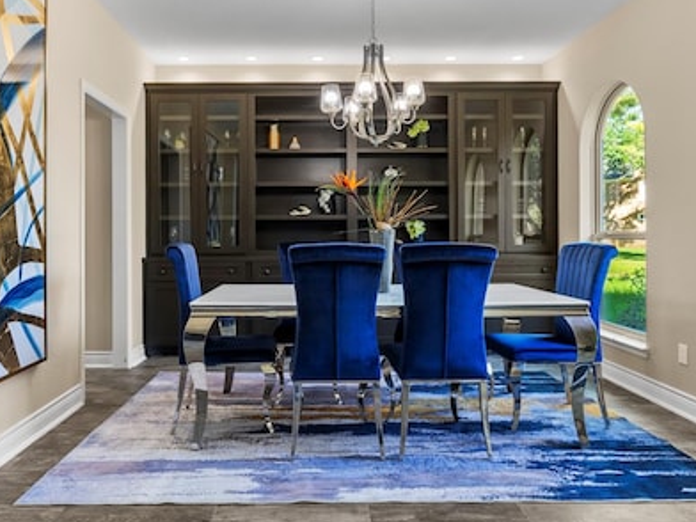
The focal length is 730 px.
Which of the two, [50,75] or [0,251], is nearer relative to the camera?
[0,251]

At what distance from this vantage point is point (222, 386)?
4949 mm

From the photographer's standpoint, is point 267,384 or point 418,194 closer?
point 267,384

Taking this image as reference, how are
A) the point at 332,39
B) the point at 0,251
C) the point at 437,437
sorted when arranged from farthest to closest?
1. the point at 332,39
2. the point at 437,437
3. the point at 0,251

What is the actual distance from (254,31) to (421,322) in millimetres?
3140

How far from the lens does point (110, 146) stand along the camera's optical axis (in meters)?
5.76

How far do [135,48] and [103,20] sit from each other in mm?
918

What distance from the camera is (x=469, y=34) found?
18.8 ft

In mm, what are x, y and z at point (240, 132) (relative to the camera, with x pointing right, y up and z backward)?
(-954, 1140, -6378)

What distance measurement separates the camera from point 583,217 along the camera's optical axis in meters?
5.97

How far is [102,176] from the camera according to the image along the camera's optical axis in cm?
583

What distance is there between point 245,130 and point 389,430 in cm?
341

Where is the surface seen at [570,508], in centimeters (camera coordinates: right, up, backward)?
(83, -92, -280)

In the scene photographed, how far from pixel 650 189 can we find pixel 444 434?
7.07 ft

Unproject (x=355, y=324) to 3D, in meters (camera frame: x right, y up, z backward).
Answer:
(0.03, -0.29, -3.36)

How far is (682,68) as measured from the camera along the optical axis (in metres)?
4.26

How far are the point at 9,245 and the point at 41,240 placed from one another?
1.41 ft

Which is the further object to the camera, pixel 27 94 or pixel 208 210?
pixel 208 210

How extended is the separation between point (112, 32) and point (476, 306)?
11.4ft

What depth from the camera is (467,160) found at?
21.1ft

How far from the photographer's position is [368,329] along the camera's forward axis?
338 centimetres

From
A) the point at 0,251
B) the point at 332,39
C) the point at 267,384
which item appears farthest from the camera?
the point at 332,39

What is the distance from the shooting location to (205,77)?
6688 millimetres
